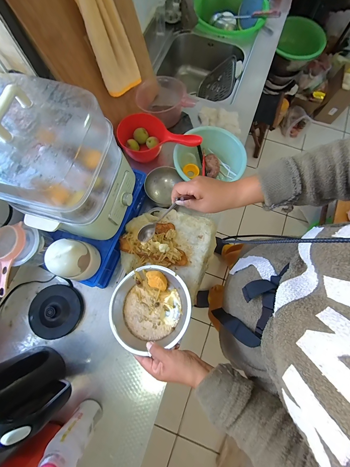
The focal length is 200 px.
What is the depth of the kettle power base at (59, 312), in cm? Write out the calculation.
Opposite edges: (28, 312), (83, 312)
Real span ≈ 15.6 cm
Apparent span = 83 - 28 = 55 px
Depth = focal length × real span / apparent span = 200 × 15.6 / 55 = 56.7 cm
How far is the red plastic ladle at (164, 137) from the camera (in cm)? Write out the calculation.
Opposite edges: (126, 116), (196, 146)
Real span ≈ 25.3 cm
Apparent span = √((196 - 126)² + (146 - 116)²) = 76 px
Depth = focal length × real span / apparent span = 200 × 25.3 / 76 = 66.6 cm
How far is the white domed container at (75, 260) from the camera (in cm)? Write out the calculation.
Opposite edges: (44, 260), (100, 260)
Real span ≈ 13.5 cm
Apparent span = 100 - 44 = 56 px
Depth = focal length × real span / apparent span = 200 × 13.5 / 56 = 48.2 cm
